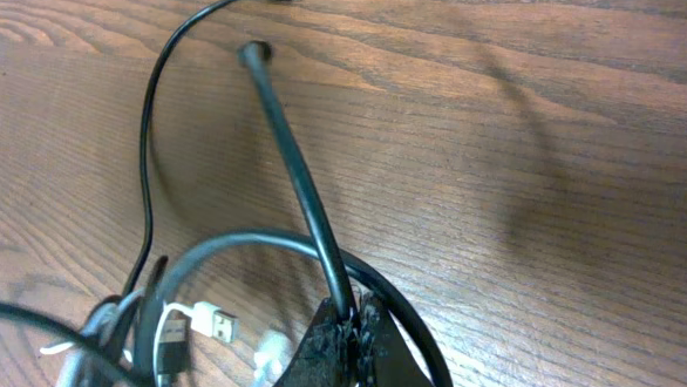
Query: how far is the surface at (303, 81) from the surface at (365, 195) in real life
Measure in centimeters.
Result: Roughly 8.0 cm in a straight line.
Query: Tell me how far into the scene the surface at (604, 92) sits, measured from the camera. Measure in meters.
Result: The depth is 0.154 m.
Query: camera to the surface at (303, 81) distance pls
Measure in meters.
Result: About 0.221 m from the camera.
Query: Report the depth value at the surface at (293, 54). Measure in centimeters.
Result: Approximately 22.7 cm.
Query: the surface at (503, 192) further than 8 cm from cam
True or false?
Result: true
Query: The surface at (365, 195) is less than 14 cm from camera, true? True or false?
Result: false
